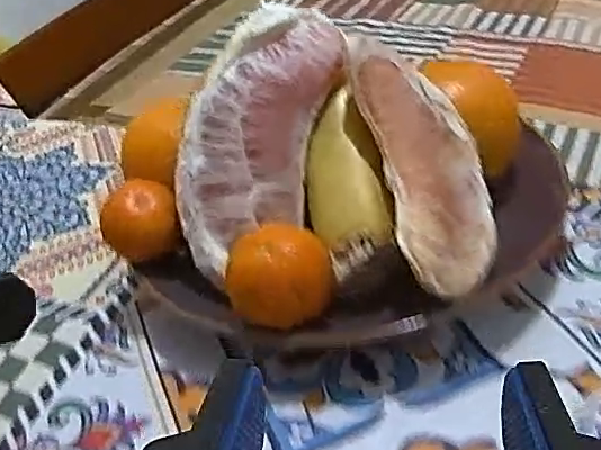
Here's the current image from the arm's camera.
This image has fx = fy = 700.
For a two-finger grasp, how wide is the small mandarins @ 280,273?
~3.7 cm
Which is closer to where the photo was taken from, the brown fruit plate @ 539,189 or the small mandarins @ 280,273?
the small mandarins
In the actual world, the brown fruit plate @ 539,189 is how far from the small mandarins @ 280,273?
~12.7 cm
